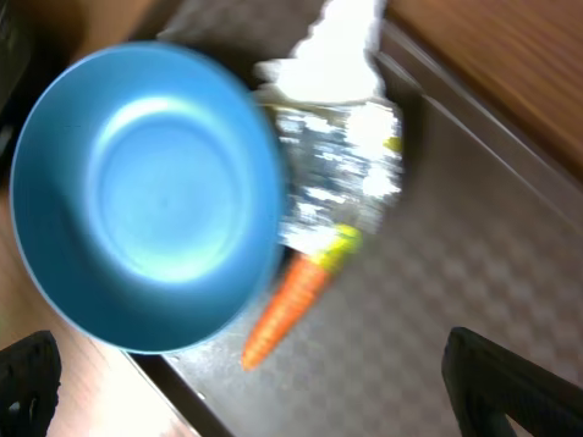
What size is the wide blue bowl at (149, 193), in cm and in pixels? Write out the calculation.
Real size ≈ 19.9 cm
Opposite edges: (114, 48), (182, 347)
Size in pixels = √((182 − 114)² + (347 − 48)²) = 307 px
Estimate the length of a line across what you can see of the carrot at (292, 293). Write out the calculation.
Real size ≈ 2.4 cm
Opposite edges: (281, 285), (310, 307)
Size in pixels = √((310 − 281)² + (307 − 285)²) = 36 px
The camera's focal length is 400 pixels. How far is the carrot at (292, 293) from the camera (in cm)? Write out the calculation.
Distance = focal length × real size / size in pixels = 400 × 2.4 / 36 = 26.7 cm
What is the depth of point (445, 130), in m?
0.25
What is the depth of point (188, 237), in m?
0.30
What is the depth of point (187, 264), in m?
0.30
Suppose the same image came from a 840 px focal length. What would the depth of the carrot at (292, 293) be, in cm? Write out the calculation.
Distance = focal length × real size / size in pixels = 840 × 2.4 / 36 = 56.0 cm
